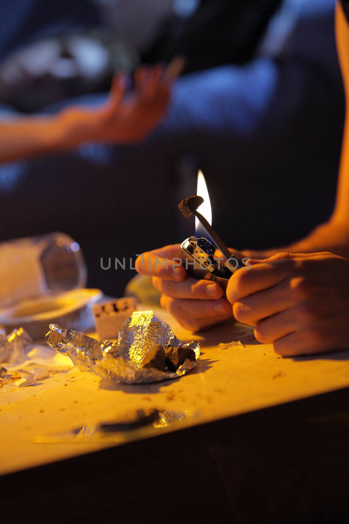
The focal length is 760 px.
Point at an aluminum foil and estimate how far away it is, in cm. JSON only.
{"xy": [122, 350], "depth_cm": 65.3}
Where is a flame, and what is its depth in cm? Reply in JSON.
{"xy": [205, 202], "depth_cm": 67.8}
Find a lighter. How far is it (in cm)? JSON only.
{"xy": [205, 249], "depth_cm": 65.5}
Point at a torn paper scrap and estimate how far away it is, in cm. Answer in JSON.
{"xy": [31, 377], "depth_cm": 67.1}
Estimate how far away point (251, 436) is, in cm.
54.4
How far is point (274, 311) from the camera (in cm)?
62.5
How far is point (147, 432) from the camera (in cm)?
53.5
